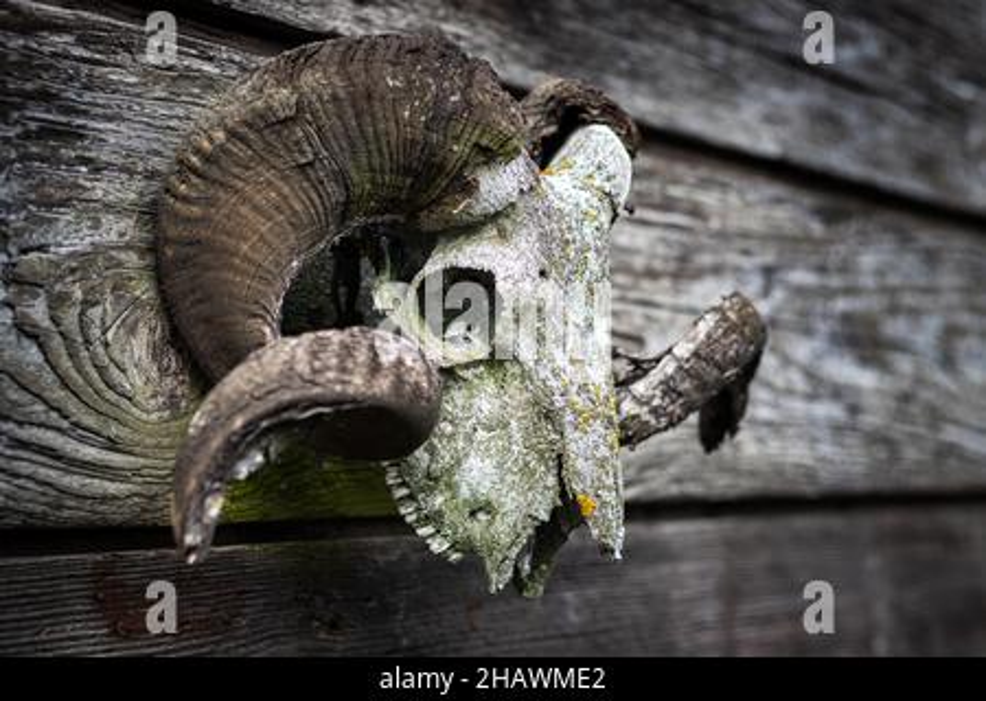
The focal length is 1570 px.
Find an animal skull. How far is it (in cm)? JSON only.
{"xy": [413, 255], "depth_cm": 85.0}
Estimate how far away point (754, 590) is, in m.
1.234
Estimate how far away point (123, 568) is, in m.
0.863
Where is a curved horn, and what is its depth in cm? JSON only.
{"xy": [285, 215], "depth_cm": 77.6}
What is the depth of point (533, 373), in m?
0.823
